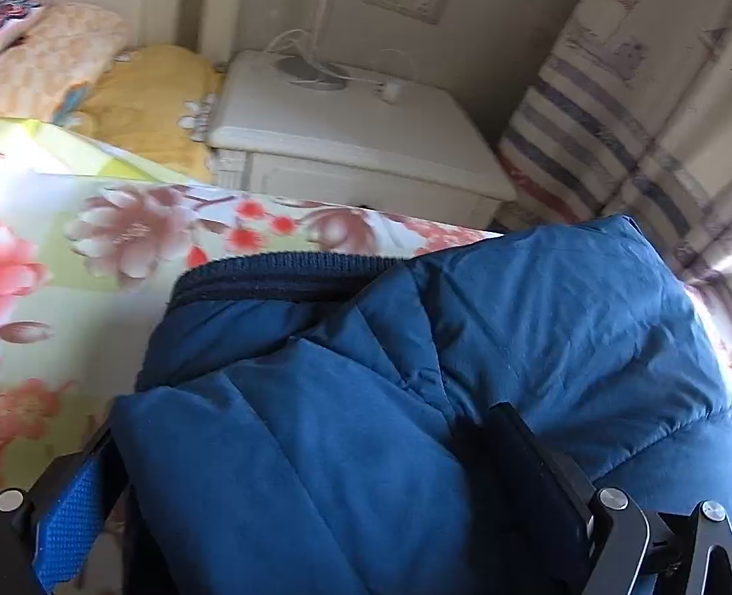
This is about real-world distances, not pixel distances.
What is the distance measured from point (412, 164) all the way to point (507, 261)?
54.6cm

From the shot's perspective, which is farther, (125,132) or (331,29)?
(331,29)

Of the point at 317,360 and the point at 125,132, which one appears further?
the point at 125,132

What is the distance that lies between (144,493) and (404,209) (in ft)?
2.235

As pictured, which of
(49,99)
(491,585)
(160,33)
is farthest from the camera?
(160,33)

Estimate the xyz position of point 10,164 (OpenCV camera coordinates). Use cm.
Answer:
(-22.2, -8.7, 18.0)

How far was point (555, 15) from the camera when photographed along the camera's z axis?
781 mm

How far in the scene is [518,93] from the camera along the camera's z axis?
966mm

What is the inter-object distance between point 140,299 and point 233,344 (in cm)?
9.7

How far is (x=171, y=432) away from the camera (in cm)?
8.2

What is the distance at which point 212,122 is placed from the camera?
22.26 inches

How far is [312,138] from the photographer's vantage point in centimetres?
60.3

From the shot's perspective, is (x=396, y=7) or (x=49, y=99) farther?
(x=396, y=7)

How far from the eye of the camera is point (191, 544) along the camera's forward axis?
0.223ft

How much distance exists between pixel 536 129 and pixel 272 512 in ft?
2.740

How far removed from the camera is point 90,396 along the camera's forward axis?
0.481 ft

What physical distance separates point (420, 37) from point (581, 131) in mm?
431

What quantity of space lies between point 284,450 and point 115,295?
0.483ft

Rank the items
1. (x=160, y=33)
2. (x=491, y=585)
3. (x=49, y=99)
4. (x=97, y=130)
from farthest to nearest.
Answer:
1. (x=160, y=33)
2. (x=97, y=130)
3. (x=49, y=99)
4. (x=491, y=585)

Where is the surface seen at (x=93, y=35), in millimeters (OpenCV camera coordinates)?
(-483, -497, 525)

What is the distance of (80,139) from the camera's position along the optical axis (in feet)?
0.760

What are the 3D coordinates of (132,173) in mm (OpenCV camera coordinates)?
(-163, -90, 250)

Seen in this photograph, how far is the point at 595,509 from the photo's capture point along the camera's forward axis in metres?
0.068
